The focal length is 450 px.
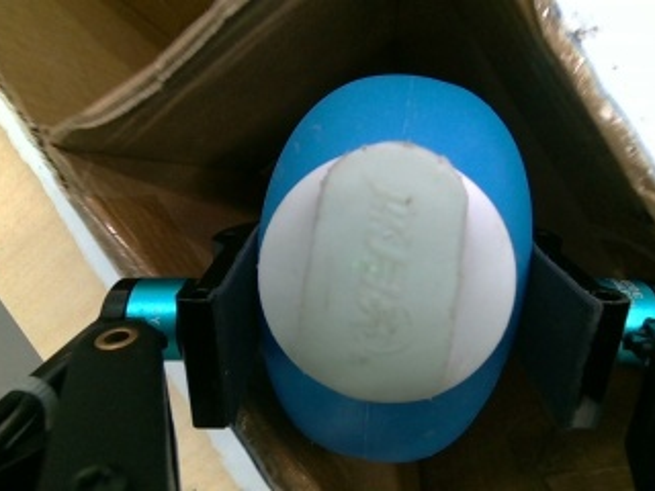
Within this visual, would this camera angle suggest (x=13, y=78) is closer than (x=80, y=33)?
Yes

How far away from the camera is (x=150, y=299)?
0.258 ft

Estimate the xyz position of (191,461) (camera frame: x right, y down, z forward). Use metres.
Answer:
(-0.087, 0.138, 0.284)

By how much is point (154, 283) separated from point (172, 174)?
66mm

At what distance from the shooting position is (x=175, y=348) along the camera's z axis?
79 millimetres

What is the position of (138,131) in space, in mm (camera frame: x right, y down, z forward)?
(-44, -26, 104)

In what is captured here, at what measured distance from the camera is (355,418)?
0.281 ft

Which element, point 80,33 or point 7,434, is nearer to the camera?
point 7,434

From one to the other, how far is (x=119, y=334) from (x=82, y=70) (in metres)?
0.094

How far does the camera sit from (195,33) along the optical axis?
0.085 metres

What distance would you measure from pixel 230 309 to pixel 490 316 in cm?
4.5

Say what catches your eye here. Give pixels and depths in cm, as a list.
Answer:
- white cap [385, 277]: 7.1 cm

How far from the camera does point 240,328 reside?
3.33 inches

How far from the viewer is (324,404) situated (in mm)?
87

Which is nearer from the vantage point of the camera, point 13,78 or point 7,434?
point 7,434

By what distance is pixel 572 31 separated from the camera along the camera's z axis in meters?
0.226

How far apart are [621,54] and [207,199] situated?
222 millimetres

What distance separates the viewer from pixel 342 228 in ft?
0.231
